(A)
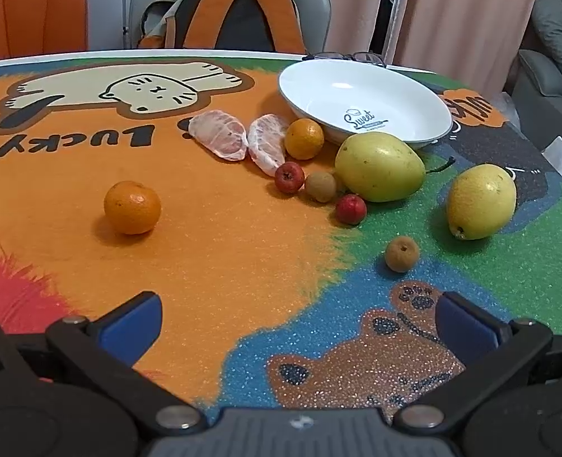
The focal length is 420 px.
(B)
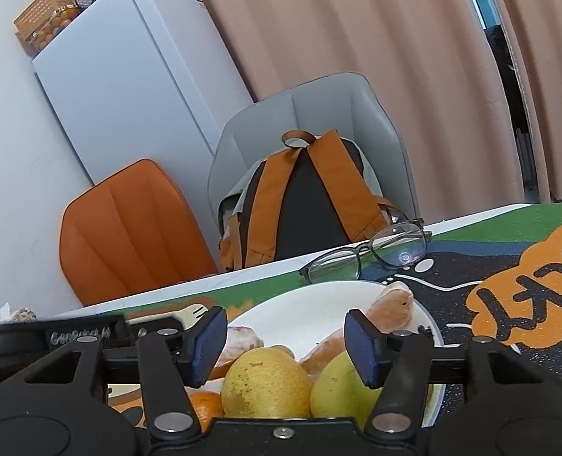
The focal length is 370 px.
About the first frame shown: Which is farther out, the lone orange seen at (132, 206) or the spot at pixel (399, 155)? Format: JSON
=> {"value": "spot at pixel (399, 155)"}
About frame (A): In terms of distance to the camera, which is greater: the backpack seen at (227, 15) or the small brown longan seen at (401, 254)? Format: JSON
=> {"value": "backpack"}
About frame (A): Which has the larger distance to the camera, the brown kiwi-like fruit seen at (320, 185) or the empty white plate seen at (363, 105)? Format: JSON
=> {"value": "empty white plate"}
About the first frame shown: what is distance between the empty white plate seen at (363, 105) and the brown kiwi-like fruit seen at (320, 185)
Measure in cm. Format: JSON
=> {"value_cm": 20.4}
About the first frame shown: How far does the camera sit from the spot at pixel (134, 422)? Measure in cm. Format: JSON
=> {"value_cm": 6.3}
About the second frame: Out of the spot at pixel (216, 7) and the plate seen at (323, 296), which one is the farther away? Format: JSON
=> {"value": "spot at pixel (216, 7)"}
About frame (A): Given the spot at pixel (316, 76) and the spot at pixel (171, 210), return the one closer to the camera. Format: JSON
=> {"value": "spot at pixel (171, 210)"}
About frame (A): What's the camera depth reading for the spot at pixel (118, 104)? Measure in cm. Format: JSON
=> {"value_cm": 44.8}
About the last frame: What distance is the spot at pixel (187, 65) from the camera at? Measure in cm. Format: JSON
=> {"value_cm": 96.7}
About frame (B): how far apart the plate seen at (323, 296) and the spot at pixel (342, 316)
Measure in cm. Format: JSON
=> {"value_cm": 2.5}
